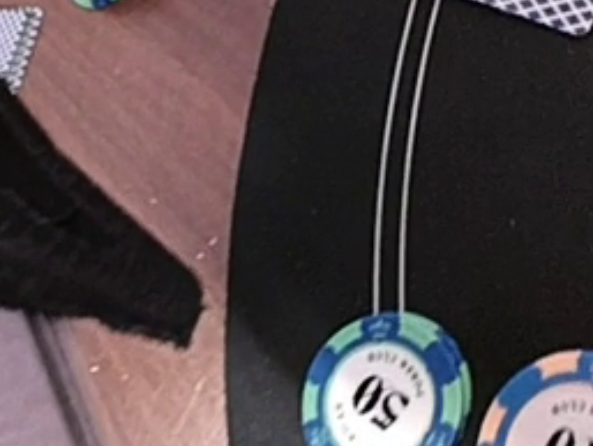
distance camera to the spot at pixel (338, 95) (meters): 0.205
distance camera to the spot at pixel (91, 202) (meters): 0.119
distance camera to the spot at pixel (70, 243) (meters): 0.103
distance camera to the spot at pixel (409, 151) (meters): 0.190
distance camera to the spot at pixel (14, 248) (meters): 0.095
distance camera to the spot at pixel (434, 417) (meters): 0.165
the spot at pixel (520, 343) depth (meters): 0.165
